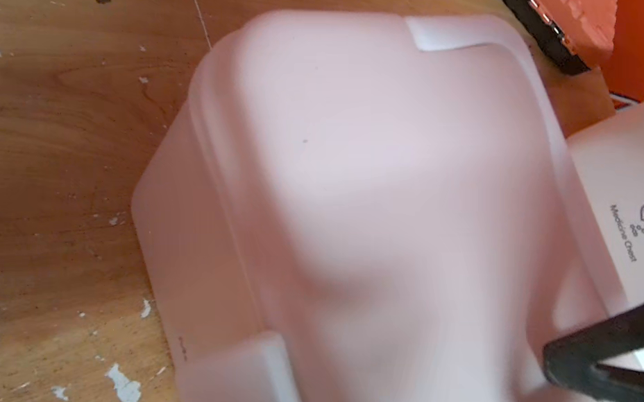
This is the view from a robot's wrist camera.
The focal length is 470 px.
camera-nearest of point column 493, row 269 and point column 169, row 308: point column 493, row 269
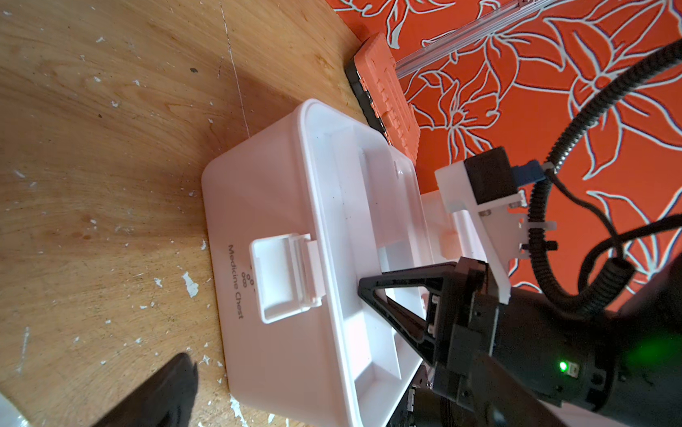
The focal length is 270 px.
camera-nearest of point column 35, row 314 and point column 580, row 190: point column 35, row 314
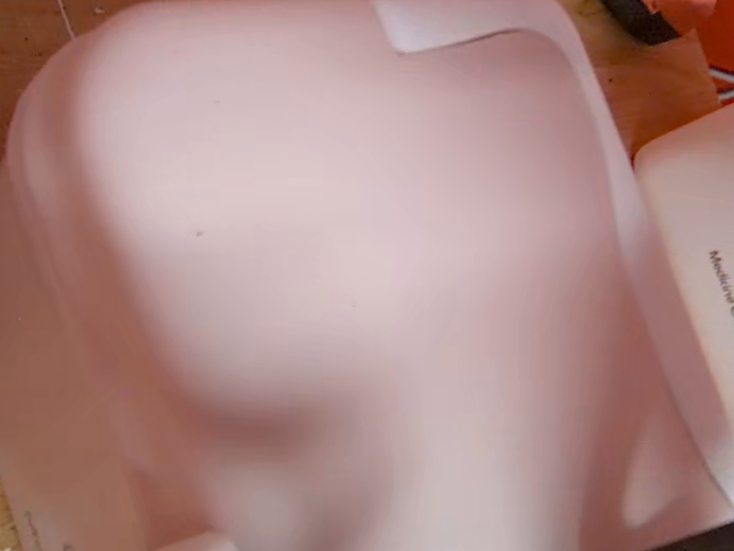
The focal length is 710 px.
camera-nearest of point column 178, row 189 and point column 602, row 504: point column 178, row 189
